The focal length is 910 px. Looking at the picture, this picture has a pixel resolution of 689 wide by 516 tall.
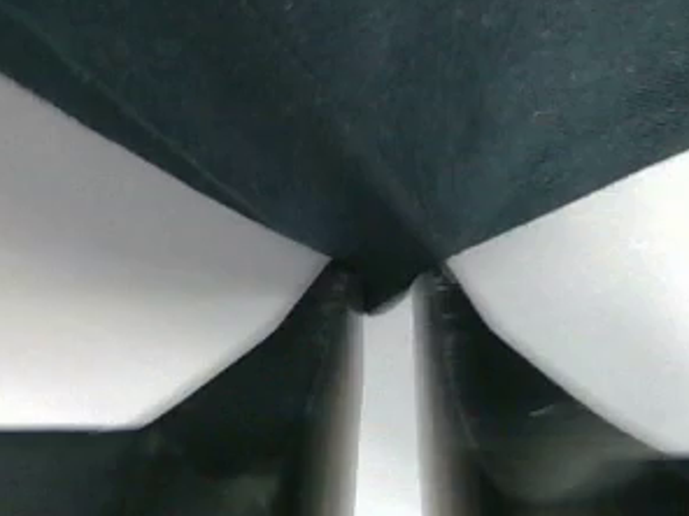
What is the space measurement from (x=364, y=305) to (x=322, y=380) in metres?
0.054

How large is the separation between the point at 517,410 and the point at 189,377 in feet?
0.342

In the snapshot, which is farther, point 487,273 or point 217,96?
point 487,273

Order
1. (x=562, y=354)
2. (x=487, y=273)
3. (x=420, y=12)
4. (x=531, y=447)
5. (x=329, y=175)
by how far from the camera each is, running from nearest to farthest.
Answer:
(x=531, y=447), (x=420, y=12), (x=329, y=175), (x=487, y=273), (x=562, y=354)

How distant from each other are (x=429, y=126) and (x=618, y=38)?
27 millimetres

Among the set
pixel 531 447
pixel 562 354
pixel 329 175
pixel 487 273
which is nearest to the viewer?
pixel 531 447

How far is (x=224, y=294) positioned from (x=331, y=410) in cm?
6.8

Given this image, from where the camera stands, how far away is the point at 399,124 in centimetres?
12.1

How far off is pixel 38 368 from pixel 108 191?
5.7cm

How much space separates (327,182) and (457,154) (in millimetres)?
19

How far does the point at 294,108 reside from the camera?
0.119 metres

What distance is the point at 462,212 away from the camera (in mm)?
135

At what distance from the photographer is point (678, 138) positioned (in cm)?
12.3

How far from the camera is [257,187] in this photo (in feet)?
0.433

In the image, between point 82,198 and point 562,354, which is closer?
point 82,198

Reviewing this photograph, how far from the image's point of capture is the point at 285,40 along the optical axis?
0.110 m

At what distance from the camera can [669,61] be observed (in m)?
0.111

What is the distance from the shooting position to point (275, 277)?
0.152 m

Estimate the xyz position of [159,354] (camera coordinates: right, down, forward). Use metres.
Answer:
(-0.034, 0.017, 0.171)

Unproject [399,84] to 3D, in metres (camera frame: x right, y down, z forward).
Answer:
(0.007, -0.022, 0.116)

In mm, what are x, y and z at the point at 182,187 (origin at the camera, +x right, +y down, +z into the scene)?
(-23, -10, 132)

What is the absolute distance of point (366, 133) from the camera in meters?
0.122

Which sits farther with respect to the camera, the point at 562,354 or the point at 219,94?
the point at 562,354
